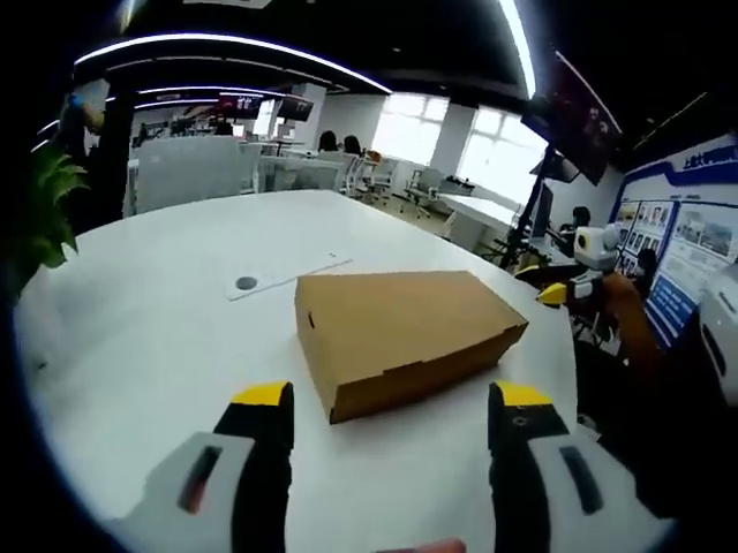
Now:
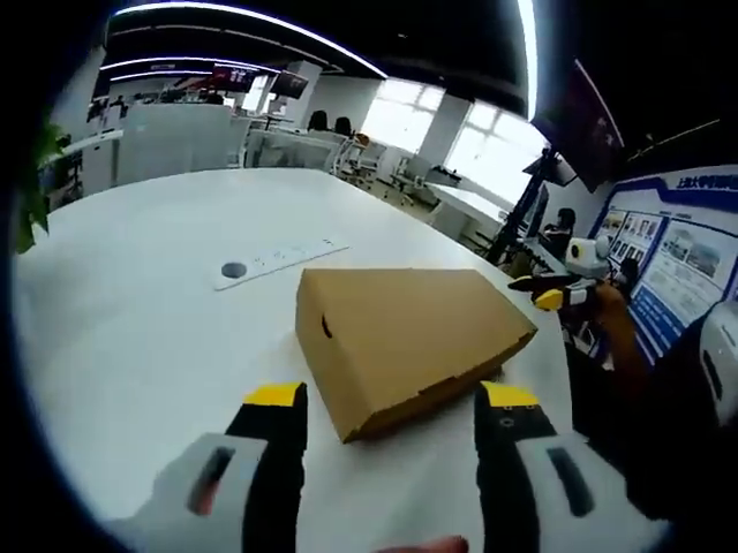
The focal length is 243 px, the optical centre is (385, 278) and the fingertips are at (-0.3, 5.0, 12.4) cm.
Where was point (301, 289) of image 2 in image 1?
[297, 295]
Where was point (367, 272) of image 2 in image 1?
[357, 276]
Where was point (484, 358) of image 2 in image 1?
[463, 347]
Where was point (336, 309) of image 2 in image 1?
[323, 308]
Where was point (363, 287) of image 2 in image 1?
[351, 288]
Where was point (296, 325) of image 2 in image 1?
[298, 328]
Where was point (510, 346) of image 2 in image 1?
[492, 336]
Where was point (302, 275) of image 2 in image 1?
[298, 282]
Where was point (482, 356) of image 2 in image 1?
[460, 345]
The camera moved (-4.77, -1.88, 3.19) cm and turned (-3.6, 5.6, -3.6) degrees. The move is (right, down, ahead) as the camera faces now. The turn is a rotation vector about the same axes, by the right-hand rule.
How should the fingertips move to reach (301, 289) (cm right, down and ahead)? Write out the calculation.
Match in image 1: (297, 295)
Lens distortion: small
Corrected for the turn = (297, 295) rotated by (3.6, -5.6, 3.6) degrees = (269, 274)
Parallax in x = 269 - 301 = -32 px
Pixels from centre = 269 - 385 = -116 px
Depth = (focal length · move right - pixels from centre · move ahead) / parallax = (243 · (-4.77) - (-116) · 3.19) / (-32) = (-1159.11 - (-370.04)) / (-32) = -789.07 / (-32) = 24.7 cm
Right of the camera ≈ -9.0 cm
Down from the camera ≈ 1.2 cm
Offset = (right, down, depth) - fingertips = (-9.0, 1.2, 24.7) - (-0.3, 5.0, 12.4) = (-8.7, -3.8, 12.3) cm
Would closing now pinch that exact spot? no
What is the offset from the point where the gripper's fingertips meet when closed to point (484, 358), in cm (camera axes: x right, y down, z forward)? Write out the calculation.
Match in image 1: (463, 347)
Lens distortion: too large to triangulate
Depth ≈ 22.4 cm
Right of the camera ≈ 10.1 cm
Down from the camera ≈ 8.2 cm
Offset = (right, down, depth) - fingertips = (10.1, 8.2, 22.4) - (-0.3, 5.0, 12.4) = (10.4, 3.2, 10.0) cm
Would closing now pinch that exact spot? no
